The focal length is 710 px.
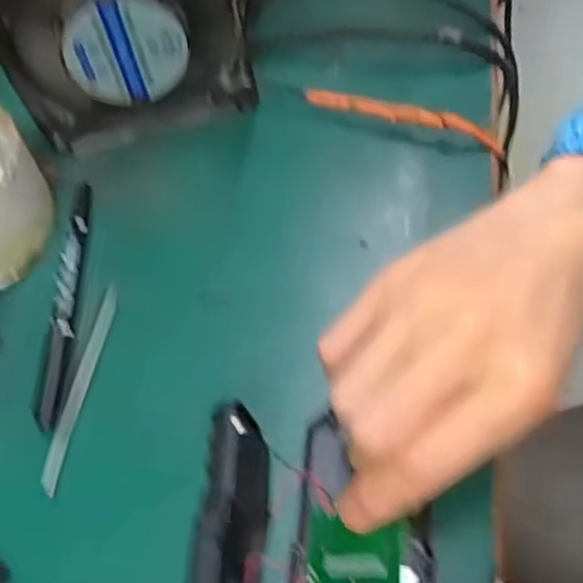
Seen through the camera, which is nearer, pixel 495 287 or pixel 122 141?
pixel 495 287

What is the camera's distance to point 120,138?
409mm

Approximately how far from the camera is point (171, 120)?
0.41 metres

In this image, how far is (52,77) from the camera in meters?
0.39

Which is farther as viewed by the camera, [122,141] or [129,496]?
[122,141]

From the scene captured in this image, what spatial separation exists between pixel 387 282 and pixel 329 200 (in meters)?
0.12

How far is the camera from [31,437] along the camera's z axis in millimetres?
328

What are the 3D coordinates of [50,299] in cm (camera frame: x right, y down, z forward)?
(-12.0, 0.4, 35.4)

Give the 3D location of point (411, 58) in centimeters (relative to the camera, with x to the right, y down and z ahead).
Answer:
(6.8, -13.2, 41.2)

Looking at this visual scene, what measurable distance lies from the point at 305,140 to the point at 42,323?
0.572 feet

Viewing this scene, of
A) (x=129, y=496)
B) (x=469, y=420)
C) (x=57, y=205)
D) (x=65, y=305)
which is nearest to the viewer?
(x=469, y=420)

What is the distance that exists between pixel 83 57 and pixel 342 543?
10.18 inches

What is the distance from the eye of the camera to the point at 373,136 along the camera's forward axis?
397 mm

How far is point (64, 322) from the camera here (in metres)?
0.35

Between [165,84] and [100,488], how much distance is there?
209 millimetres

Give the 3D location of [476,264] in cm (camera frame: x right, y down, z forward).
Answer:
(6.7, -1.0, 26.2)

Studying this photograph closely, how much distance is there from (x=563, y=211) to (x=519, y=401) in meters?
0.09

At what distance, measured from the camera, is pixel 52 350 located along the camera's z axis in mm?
346

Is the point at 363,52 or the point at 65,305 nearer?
the point at 65,305

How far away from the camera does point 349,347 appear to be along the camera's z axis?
276 millimetres

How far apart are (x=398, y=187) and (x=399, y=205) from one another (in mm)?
10

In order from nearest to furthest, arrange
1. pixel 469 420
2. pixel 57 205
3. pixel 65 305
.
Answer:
pixel 469 420, pixel 65 305, pixel 57 205

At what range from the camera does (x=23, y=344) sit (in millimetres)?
348
